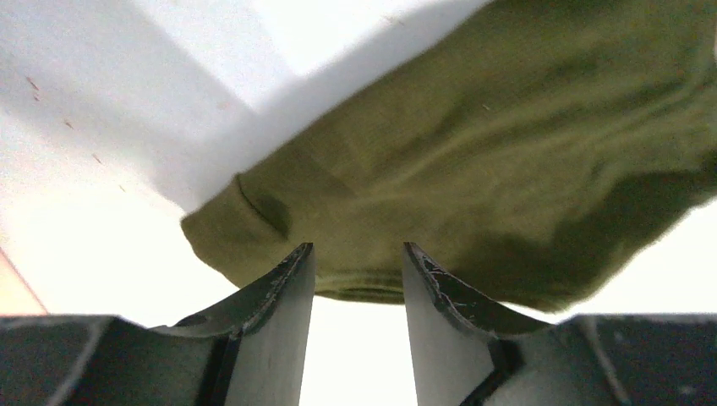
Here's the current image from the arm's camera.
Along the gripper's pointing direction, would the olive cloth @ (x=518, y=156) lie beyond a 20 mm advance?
yes
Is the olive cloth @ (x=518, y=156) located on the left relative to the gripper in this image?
no
